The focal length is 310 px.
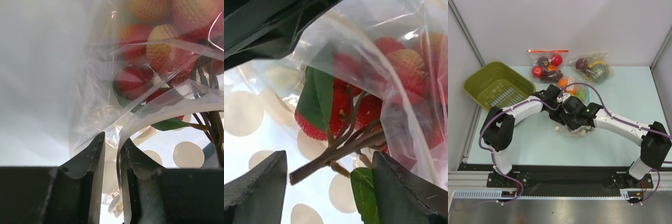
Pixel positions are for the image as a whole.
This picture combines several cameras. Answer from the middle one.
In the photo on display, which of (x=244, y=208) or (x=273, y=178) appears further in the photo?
(x=273, y=178)

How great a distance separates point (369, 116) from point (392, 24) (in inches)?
2.82

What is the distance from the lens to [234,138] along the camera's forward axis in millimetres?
264

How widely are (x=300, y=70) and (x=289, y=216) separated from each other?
0.152 metres

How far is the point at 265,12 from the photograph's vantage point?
8.4 cm

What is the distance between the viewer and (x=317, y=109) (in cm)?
21.4

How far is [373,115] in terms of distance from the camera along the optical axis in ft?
0.711

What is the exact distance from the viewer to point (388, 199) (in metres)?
0.120

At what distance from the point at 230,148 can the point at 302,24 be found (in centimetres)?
17.6

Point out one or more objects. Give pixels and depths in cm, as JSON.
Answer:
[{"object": "fake food", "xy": [422, 83], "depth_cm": 21.3}]

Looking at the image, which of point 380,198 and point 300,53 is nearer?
point 380,198

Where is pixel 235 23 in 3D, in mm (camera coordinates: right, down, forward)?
(-29, -26, 85)

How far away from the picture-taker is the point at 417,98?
21.2cm

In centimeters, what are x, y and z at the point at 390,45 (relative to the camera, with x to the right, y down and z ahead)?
(4.0, -5.0, 21.8)

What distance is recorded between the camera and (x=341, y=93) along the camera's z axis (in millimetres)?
217

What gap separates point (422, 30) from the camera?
0.729 ft

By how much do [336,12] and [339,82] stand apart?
0.168 feet
